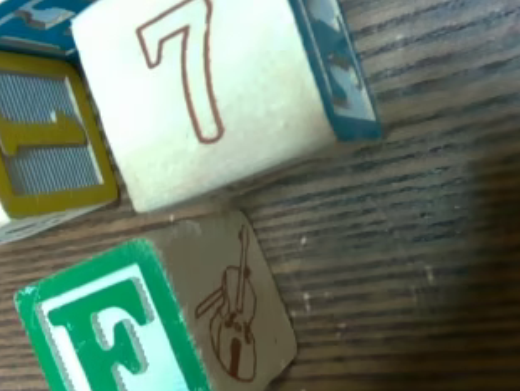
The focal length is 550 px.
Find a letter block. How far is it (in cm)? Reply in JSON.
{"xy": [158, 323], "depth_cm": 7.6}
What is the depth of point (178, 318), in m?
0.075
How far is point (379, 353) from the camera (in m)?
0.096
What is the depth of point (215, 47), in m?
0.066
